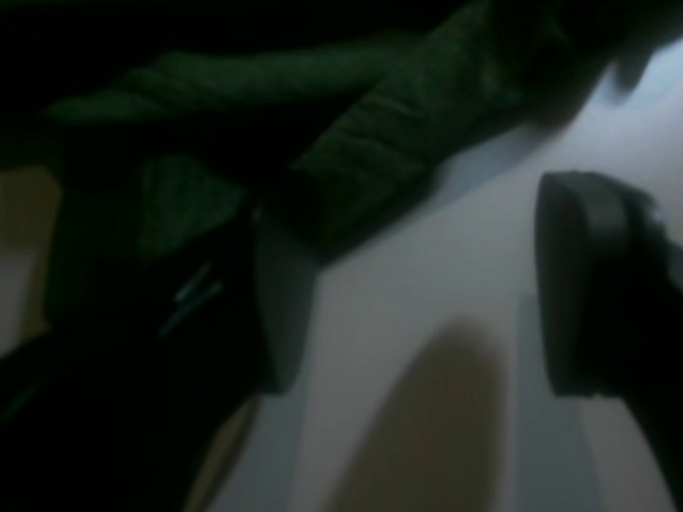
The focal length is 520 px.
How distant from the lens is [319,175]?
4.72 inches

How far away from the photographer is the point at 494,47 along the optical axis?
12.4 cm

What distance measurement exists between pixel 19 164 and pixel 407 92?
0.316 ft

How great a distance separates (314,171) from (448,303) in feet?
0.149

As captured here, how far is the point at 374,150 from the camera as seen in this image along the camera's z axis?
12.0 centimetres

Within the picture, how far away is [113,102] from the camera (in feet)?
0.400

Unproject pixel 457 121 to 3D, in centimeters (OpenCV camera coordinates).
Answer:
(2.9, -3.3, 12.4)

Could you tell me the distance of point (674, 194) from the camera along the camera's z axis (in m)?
0.132

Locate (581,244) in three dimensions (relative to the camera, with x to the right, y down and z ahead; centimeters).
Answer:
(3.6, -0.2, 7.4)

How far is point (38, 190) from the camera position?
14.1 centimetres

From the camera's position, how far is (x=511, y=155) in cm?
13.8

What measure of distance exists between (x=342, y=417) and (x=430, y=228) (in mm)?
50

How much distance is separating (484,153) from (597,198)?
68 millimetres

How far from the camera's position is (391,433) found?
121 mm

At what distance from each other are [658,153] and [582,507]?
0.319ft

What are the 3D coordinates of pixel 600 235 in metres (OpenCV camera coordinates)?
(0.037, -0.003, 0.070)

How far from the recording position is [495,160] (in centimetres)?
13.8
